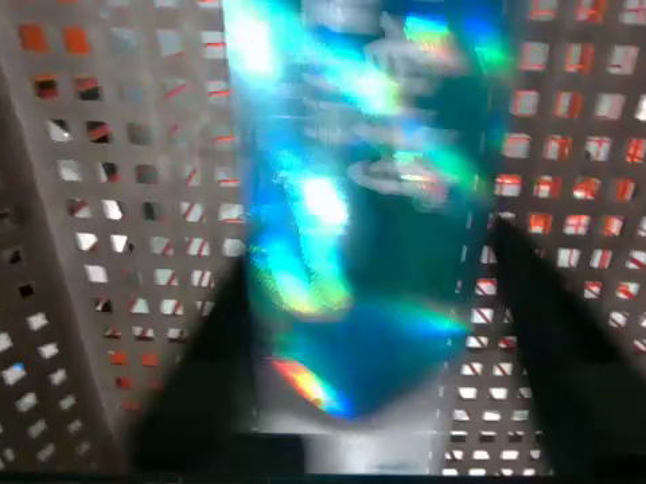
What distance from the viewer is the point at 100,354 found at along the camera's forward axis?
0.518ft

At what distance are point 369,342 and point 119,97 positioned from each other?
9.1cm

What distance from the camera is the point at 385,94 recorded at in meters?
0.07

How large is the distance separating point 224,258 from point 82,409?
7.8cm

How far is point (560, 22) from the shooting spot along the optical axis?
0.10 m

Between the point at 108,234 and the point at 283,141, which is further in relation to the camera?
the point at 108,234

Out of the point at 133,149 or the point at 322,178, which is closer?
the point at 322,178

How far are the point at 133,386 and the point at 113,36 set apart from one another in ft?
0.39

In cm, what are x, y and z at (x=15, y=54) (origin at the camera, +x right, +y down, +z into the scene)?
(-7.8, -4.8, 11.7)

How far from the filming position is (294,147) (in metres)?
0.07

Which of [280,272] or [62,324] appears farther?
[62,324]

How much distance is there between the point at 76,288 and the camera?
0.481ft

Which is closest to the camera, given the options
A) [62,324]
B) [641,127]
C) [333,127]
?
[333,127]

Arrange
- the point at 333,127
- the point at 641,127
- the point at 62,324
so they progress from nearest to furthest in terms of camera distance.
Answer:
the point at 333,127
the point at 641,127
the point at 62,324

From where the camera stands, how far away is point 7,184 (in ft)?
0.41

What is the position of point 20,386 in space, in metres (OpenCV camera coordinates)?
(-0.089, 0.043, 0.136)

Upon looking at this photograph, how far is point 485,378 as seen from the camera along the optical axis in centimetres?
15.2

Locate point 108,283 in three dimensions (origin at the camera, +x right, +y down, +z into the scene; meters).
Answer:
(-0.068, 0.013, 0.145)

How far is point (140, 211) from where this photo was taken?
13.4 cm

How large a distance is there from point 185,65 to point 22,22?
1.57 inches

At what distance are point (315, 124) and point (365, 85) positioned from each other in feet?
0.03

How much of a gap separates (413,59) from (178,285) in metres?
0.11

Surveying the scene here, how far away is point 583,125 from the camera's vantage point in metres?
0.11
